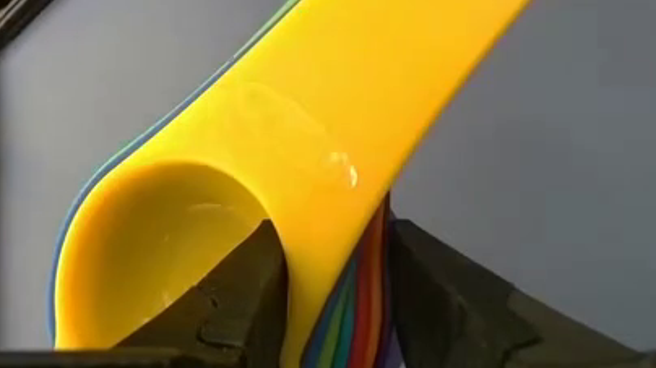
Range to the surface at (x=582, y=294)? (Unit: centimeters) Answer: 21.0 centimetres from the camera.
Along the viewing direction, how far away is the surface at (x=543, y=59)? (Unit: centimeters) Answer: Maybe 23.4 centimetres.
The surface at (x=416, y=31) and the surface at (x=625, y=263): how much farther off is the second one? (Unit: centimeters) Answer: About 10.8 centimetres.
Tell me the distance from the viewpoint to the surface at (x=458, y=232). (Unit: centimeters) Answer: It's roughly 23.9 centimetres from the lens.
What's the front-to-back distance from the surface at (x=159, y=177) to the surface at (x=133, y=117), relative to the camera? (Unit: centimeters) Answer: About 28.5 centimetres.
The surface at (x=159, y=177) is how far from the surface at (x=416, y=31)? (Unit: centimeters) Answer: Roughly 5.5 centimetres in a straight line.
